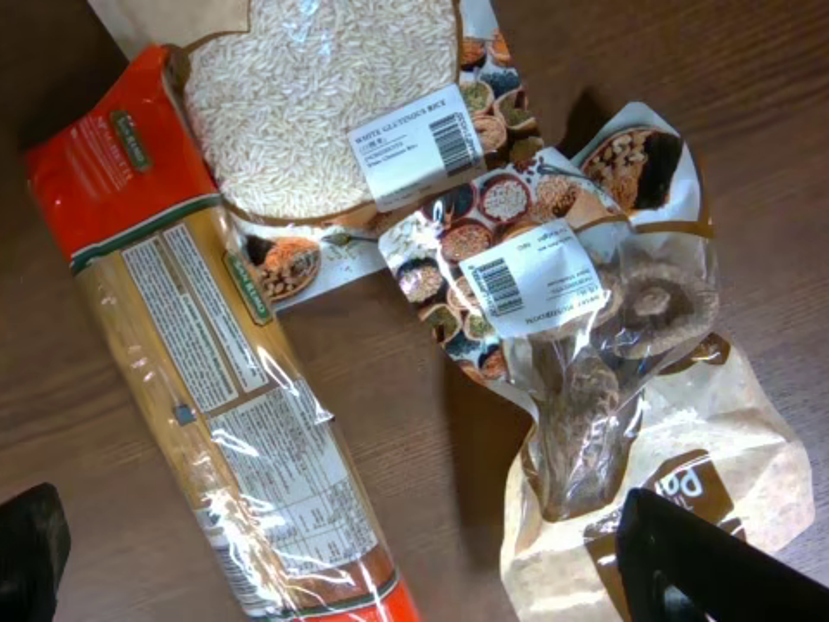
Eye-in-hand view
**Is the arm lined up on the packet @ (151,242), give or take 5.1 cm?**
no

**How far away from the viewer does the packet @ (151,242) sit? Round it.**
The packet @ (151,242) is at a depth of 22 cm.

